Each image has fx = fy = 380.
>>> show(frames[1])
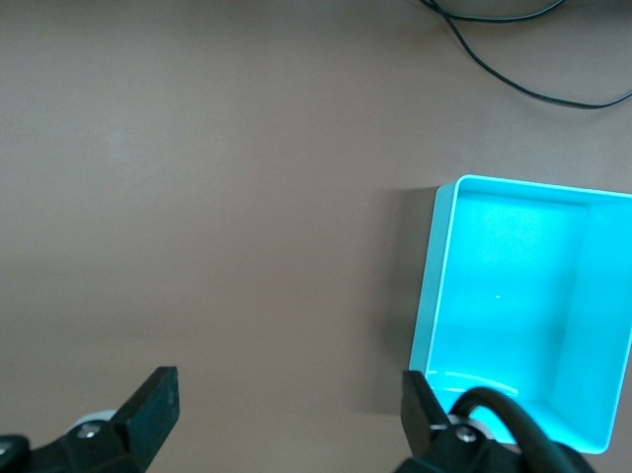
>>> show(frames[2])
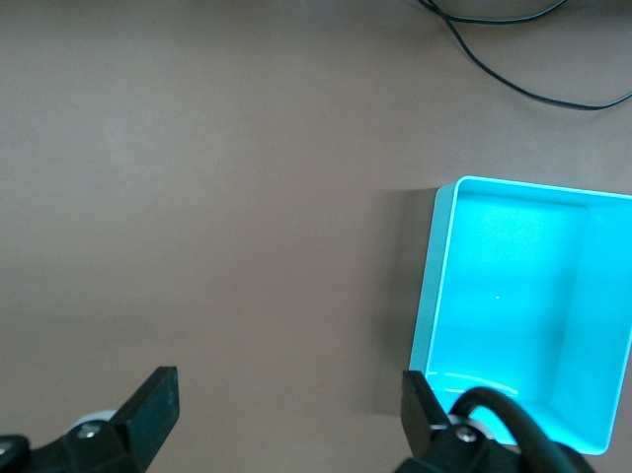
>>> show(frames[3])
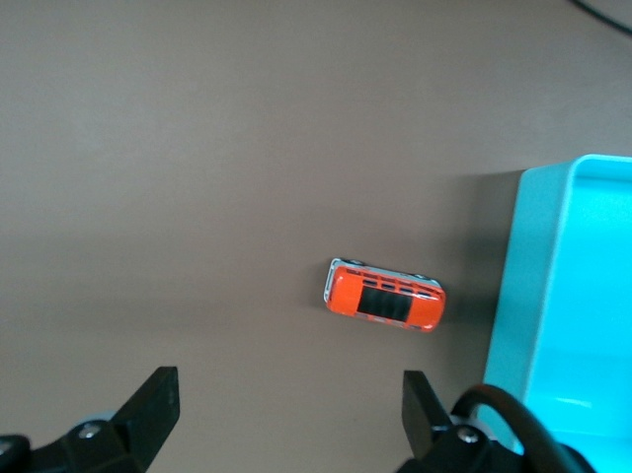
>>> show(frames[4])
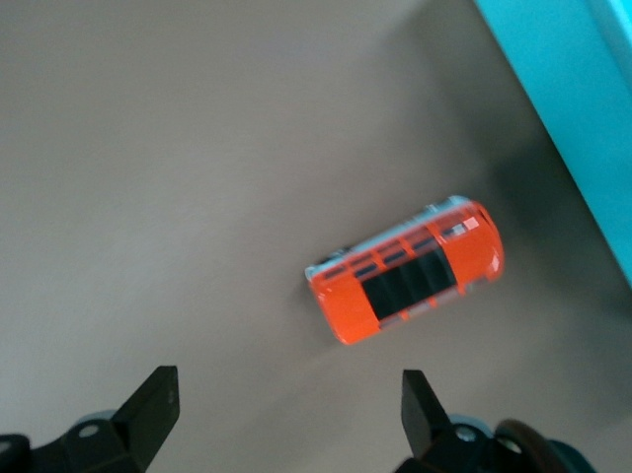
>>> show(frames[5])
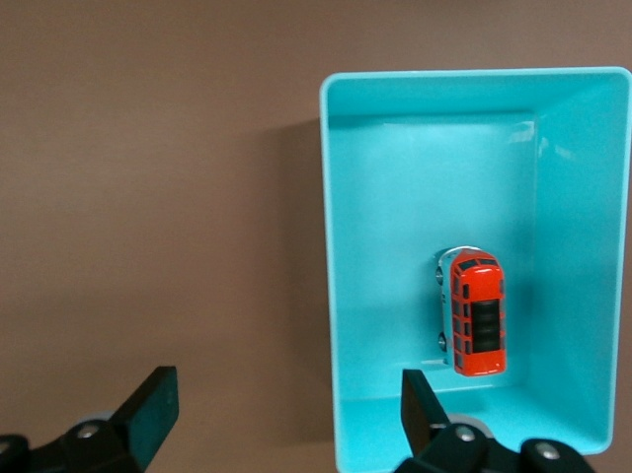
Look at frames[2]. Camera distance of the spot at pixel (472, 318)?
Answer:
556 mm
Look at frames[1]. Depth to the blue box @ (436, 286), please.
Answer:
458 mm
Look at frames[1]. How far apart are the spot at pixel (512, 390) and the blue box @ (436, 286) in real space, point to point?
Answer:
252 mm
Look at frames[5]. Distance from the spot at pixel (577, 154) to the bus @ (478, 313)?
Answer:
166 mm
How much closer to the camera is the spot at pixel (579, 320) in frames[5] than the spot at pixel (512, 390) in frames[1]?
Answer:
224 mm
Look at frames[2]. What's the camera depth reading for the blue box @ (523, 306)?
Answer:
555 mm
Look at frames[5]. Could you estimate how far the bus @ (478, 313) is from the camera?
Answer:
352 mm
